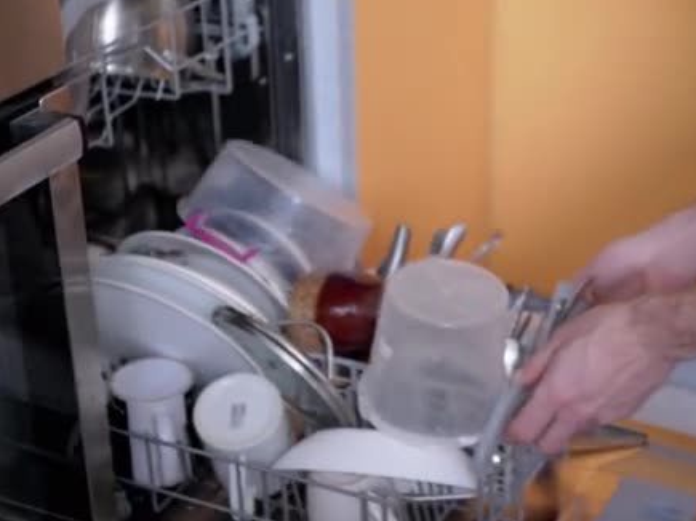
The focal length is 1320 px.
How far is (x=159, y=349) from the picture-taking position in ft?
4.02

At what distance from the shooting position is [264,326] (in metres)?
1.17

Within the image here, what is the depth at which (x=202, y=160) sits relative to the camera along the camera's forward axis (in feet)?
4.75

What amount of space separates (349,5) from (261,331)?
0.43 m

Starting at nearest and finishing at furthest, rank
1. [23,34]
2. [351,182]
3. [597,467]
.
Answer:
[23,34] < [597,467] < [351,182]

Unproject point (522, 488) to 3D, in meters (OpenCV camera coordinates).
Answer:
(0.14, 0.18, 1.07)

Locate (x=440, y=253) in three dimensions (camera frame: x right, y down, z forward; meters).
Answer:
(0.09, -0.01, 1.29)

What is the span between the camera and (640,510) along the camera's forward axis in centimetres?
120

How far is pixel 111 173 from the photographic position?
1.38 metres

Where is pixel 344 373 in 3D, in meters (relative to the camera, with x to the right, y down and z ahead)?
(0.00, 0.11, 1.27)

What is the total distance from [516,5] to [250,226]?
0.54 metres

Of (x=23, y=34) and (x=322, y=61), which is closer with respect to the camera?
(x=23, y=34)

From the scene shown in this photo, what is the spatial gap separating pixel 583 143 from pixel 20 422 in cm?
96

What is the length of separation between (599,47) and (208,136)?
534 mm

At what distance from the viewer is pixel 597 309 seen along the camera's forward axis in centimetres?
103

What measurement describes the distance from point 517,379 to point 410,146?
618mm

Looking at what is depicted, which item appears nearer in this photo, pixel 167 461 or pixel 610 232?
pixel 167 461

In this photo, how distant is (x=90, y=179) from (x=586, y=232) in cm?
70

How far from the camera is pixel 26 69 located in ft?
2.86

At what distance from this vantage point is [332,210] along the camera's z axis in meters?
1.43

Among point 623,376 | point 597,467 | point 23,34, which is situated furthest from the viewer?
point 597,467

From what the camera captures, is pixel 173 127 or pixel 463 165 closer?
pixel 173 127

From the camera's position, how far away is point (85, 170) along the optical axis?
4.47 ft
